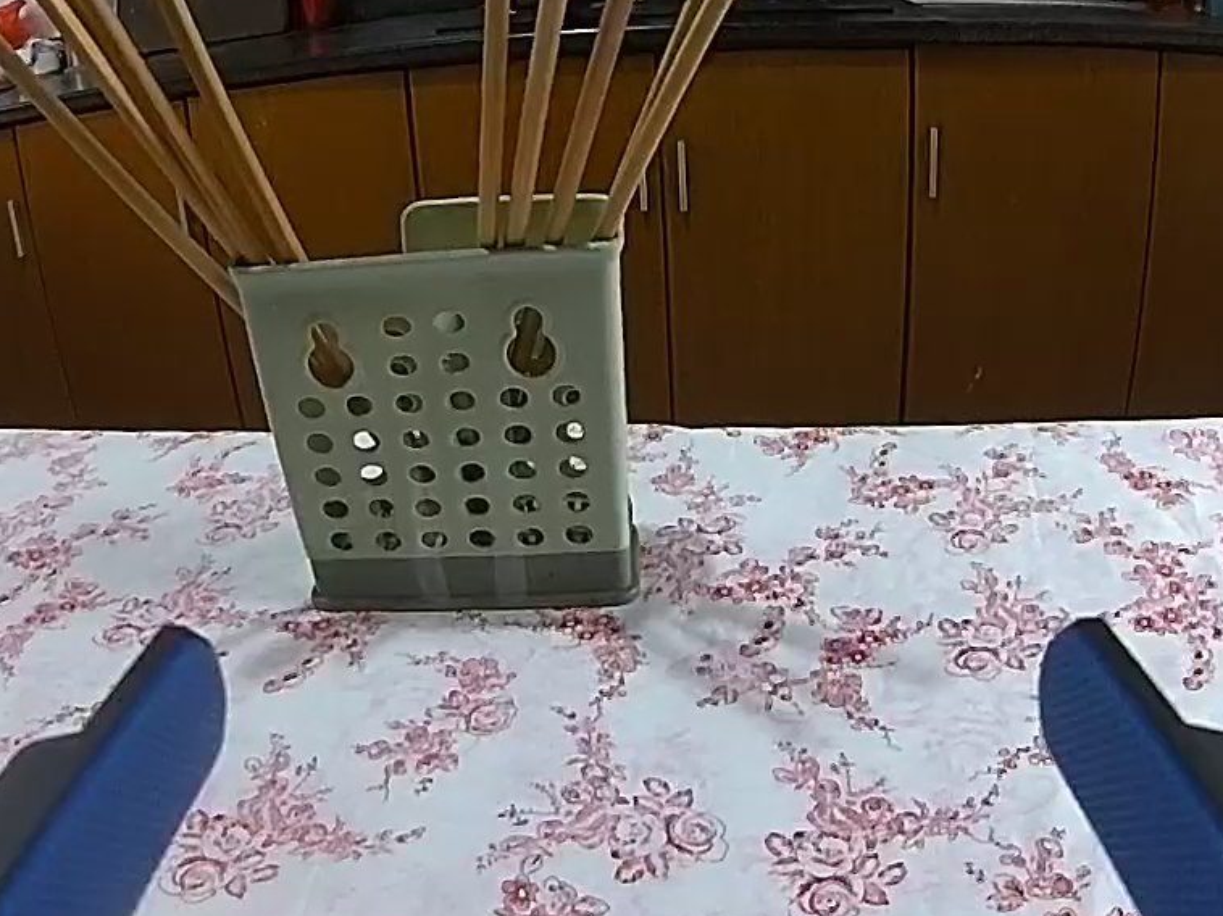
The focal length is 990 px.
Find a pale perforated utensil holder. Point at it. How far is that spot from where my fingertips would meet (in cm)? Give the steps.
Where the fingertips would meet: pixel (642, 636), depth ≈ 12.9 cm
Pale perforated utensil holder: pixel (446, 397), depth ≈ 33.4 cm
Ahead = object depth − fingertip depth = 33.4 − 12.9 = 20.5 cm
Right of the fingertips ≈ -6.5 cm
Down from the fingertips ≈ -2.5 cm
Straight-line distance = √(ahead² + right² + down²) = √(20.5² + (-6.5)² + (-2.5)²) = 21.7 cm
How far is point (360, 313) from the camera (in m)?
0.32
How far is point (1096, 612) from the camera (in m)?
0.34
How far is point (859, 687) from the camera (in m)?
0.32
